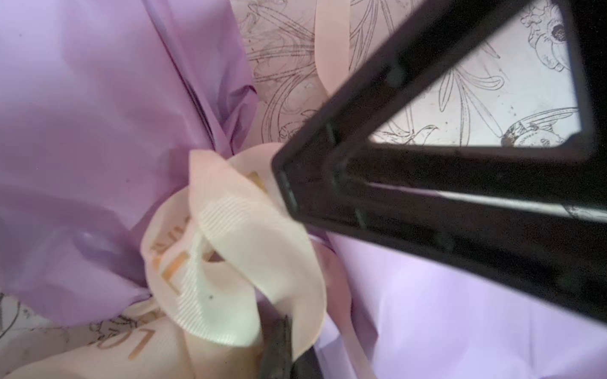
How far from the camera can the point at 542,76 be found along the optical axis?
23.5 cm

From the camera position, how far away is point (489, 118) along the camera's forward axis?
0.668 feet

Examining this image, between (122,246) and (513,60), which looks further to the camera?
(513,60)

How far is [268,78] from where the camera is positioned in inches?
6.51

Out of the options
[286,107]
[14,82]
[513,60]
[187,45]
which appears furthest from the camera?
[513,60]

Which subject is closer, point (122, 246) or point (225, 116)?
point (122, 246)

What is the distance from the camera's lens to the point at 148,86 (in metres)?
0.088

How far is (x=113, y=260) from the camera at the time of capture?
85mm

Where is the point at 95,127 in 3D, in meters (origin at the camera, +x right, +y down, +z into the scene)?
(-0.060, -0.017, 0.079)

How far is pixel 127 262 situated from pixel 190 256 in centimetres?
3.3

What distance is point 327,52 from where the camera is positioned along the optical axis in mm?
183

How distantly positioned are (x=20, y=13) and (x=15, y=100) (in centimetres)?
2.1

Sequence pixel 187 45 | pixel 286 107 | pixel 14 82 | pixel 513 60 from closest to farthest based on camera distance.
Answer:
pixel 14 82 → pixel 187 45 → pixel 286 107 → pixel 513 60

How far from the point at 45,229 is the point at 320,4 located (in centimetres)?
19.5

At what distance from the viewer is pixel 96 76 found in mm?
77

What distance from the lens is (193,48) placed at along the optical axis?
107 mm

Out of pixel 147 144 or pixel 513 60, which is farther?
pixel 513 60

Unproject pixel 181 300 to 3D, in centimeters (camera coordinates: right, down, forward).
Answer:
(-3.0, 2.5, 6.9)

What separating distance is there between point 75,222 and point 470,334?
0.413 ft

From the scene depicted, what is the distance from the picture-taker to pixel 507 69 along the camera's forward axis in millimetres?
226

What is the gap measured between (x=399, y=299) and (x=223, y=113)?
0.297 feet

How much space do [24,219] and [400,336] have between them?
0.110m

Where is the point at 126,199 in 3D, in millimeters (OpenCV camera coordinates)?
(-54, 3, 85)
